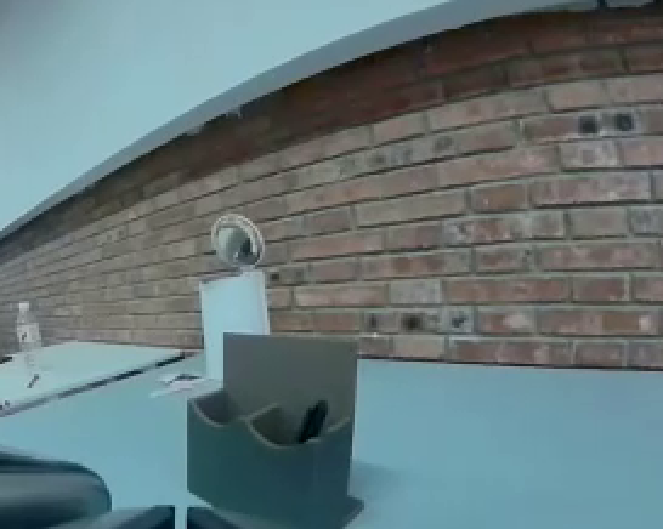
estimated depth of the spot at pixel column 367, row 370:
75.7 cm
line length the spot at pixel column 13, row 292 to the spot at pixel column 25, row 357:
144.0 cm
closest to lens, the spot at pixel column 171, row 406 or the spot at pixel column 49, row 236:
the spot at pixel column 171, row 406
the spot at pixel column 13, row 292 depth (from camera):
169.5 cm
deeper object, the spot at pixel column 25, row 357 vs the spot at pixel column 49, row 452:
the spot at pixel column 25, row 357
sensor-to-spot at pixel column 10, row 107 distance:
135.8 cm
